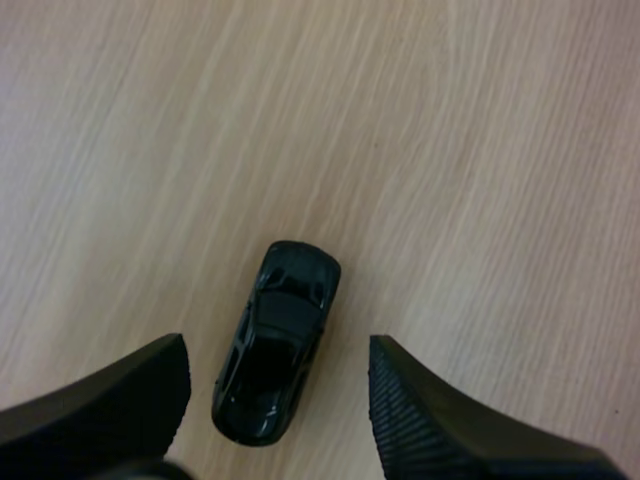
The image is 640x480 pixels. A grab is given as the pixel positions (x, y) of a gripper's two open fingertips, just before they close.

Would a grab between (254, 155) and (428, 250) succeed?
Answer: No

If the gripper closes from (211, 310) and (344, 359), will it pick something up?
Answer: Yes

